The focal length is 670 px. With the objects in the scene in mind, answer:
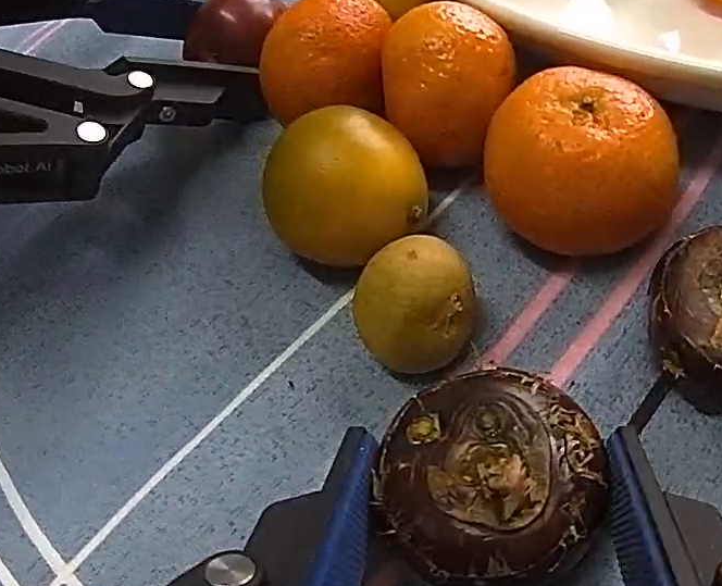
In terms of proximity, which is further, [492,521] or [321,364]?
[321,364]

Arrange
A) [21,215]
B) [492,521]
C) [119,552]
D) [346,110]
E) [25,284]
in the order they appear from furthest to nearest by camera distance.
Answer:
[21,215]
[25,284]
[346,110]
[119,552]
[492,521]

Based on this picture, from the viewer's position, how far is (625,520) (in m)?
0.093

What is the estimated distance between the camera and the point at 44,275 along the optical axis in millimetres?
191

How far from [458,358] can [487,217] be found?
0.041 metres

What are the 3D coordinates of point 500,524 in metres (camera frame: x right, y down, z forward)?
(0.021, 0.037, 0.100)

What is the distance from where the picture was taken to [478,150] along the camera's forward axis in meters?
0.162

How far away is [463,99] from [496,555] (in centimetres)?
10.2

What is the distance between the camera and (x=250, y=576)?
0.078 metres

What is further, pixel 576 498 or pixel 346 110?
pixel 346 110

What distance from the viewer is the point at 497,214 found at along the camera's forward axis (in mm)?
152

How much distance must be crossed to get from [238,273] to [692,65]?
0.122 meters

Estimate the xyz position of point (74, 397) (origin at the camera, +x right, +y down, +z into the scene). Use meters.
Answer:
(-0.075, 0.027, 0.161)

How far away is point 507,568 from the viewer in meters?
0.099

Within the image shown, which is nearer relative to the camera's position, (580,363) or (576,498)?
(576,498)

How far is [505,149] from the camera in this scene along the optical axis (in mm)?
140

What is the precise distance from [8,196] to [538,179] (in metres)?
0.123

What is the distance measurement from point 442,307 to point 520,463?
1.52 inches

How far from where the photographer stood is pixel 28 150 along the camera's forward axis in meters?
0.139

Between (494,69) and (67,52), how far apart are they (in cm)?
21.4

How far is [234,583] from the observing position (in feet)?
0.254

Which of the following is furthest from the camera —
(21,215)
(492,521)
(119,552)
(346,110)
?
(21,215)

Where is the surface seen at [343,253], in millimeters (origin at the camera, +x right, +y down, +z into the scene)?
(-4, -9, 152)
